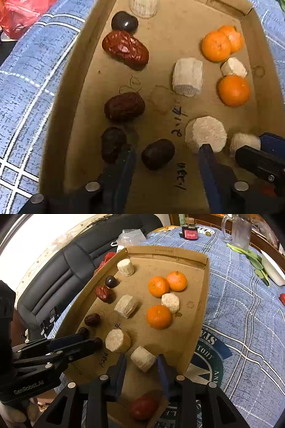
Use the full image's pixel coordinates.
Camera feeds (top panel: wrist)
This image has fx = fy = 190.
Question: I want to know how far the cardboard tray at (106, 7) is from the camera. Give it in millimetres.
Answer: 180mm

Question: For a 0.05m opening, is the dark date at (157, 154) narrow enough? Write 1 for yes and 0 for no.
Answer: 1

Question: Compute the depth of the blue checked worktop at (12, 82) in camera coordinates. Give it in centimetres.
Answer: 12.5cm

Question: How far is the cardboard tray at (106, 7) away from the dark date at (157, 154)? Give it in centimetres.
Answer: 15.5cm

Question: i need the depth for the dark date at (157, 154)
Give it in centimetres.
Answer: 13.8cm

